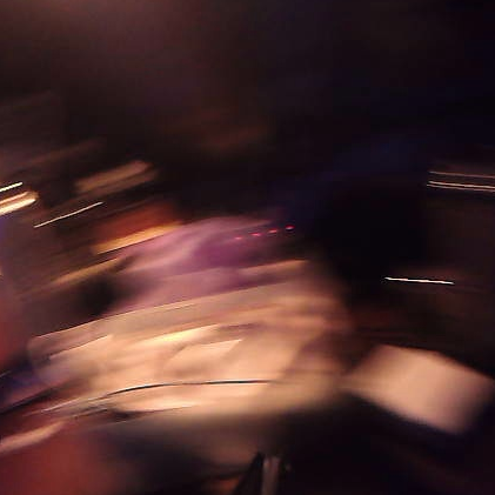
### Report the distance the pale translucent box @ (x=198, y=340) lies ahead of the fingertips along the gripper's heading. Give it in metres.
around 0.327 metres

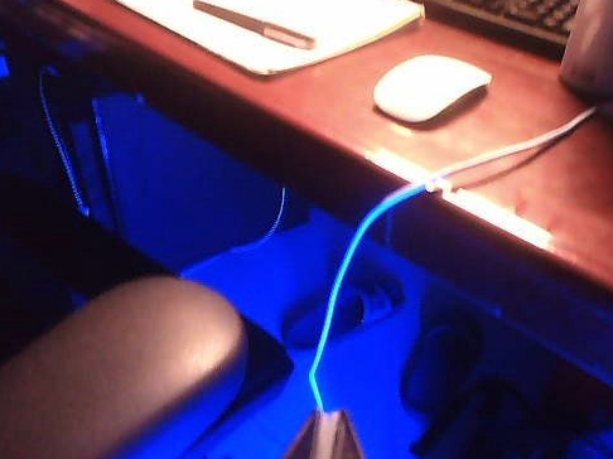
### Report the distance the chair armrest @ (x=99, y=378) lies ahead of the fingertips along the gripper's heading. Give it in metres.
around 0.128 metres

